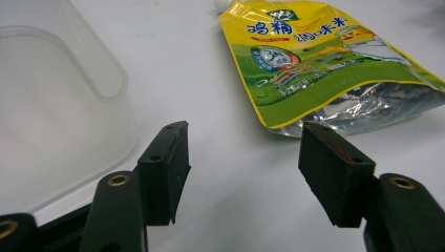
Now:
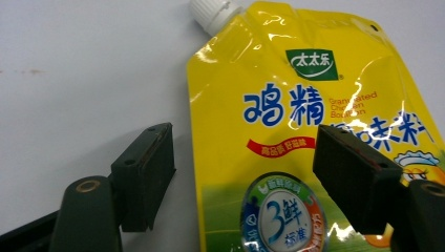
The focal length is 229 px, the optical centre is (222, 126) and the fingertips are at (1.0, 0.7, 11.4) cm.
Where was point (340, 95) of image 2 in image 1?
[301, 24]
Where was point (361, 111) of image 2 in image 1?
[314, 26]
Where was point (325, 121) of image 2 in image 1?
[294, 32]
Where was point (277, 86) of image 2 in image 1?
[263, 22]
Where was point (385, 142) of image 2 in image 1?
[329, 30]
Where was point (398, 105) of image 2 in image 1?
[333, 17]
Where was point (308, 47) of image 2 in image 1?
[278, 10]
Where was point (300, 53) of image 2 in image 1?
[274, 11]
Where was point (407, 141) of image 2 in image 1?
[340, 26]
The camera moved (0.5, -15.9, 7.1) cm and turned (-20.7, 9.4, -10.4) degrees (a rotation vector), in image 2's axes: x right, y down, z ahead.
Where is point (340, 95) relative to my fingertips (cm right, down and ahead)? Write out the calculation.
In image 1: (301, 24)
Lens distortion: small
Corrected for the turn = (301, 24) rotated by (20.7, -9.4, 10.4) degrees = (304, -71)
Parallax in y = -71 - 95 = -166 px
Pixels from centre = -71 - 126 = -197 px
Depth = (focal length · move down - pixels from centre · move ahead) / parallax = (229 · (-15.9) - (-197) · 7.1) / (-166) = (-3641.1 - (-1398.7)) / (-166) = -2242.4 / (-166) = 13.5 cm
Right of the camera = (x - centre x) · depth / focal length = (340 - 222) · 13.5 / 229 = 7.0 cm
Down from the camera = (y - centre y) · depth / focal length = (95 - 126) · 13.5 / 229 = -1.8 cm
Offset = (right, down, depth) - fingertips = (7.0, -1.8, 13.5) - (1.0, 0.7, 11.4) = (6.0, -2.5, 2.1) cm
Would closing now pinch that exact spot? no
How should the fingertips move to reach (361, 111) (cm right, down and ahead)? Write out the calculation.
In image 1: (314, 26)
Lens distortion: small
Corrected for the turn = (314, 26) rotated by (20.7, -9.4, 10.4) degrees = (317, -64)
Parallax in y = -64 - 111 = -175 px
Pixels from centre = -64 - 126 = -190 px
Depth = (focal length · move down - pixels from centre · move ahead) / parallax = (229 · (-15.9) - (-190) · 7.1) / (-175) = (-3641.1 - (-1349)) / (-175) = -2292.1 / (-175) = 13.1 cm
Right of the camera = (x - centre x) · depth / focal length = (361 - 222) · 13.1 / 229 = 8.0 cm
Down from the camera = (y - centre y) · depth / focal length = (111 - 126) · 13.1 / 229 = -0.9 cm
Offset = (right, down, depth) - fingertips = (8.0, -0.9, 13.1) - (1.0, 0.7, 11.4) = (7.0, -1.6, 1.7) cm
Would closing now pinch that exact spot? no
